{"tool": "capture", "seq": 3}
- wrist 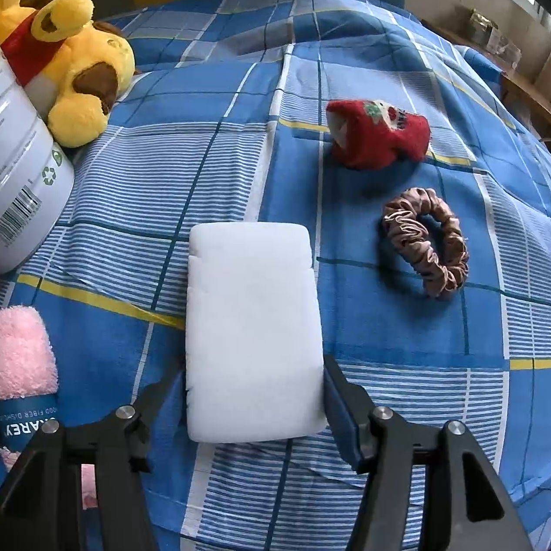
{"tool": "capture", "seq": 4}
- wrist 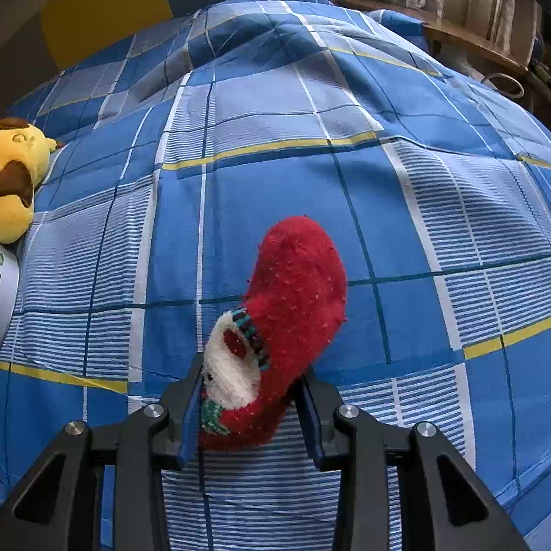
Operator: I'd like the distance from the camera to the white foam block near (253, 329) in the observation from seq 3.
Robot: 10.5 cm.
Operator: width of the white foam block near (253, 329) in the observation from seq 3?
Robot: 5.5 cm.
